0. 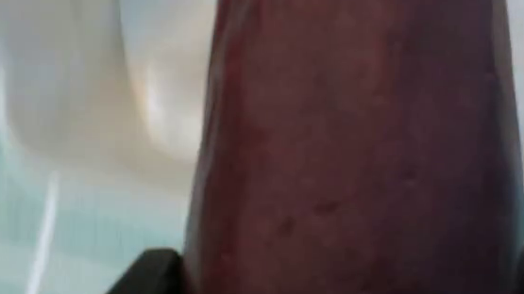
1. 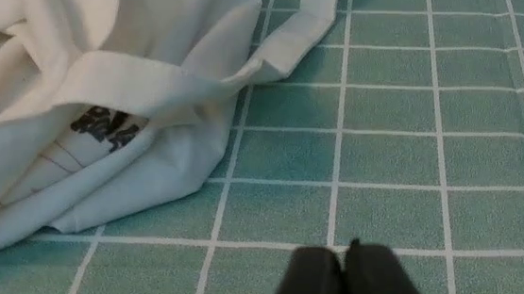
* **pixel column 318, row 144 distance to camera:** 40.6 cm
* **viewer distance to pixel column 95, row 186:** 35.2 cm
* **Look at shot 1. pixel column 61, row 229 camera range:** 35.8 cm
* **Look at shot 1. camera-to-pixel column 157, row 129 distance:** 35.8 cm
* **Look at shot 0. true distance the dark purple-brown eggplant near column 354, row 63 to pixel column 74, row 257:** 19.1 cm
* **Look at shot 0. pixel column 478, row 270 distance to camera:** 9.0 cm
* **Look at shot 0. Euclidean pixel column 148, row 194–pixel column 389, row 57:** 17.7 cm
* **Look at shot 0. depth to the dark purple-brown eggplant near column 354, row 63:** 9.1 cm
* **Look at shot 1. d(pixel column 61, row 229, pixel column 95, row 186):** 2.4 cm
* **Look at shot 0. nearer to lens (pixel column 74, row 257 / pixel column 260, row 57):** Pixel column 260, row 57
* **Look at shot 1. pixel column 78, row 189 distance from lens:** 35.1 cm
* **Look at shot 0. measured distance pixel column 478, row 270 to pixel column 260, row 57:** 3.3 cm
